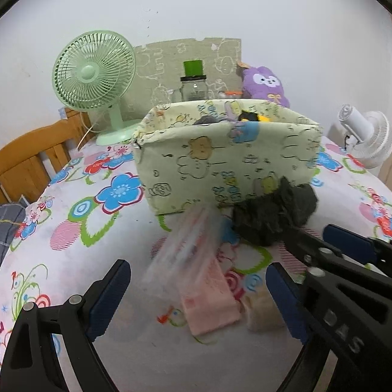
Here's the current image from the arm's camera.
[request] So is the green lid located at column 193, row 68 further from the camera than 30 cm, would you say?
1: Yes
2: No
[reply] 1
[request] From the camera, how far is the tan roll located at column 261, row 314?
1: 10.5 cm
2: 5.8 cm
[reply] 1
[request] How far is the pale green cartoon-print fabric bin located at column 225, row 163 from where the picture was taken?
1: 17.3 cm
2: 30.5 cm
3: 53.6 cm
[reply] 1
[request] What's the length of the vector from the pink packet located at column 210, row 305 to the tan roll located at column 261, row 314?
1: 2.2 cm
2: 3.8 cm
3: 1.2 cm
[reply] 2
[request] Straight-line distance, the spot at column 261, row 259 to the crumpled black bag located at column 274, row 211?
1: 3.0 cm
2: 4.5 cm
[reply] 2
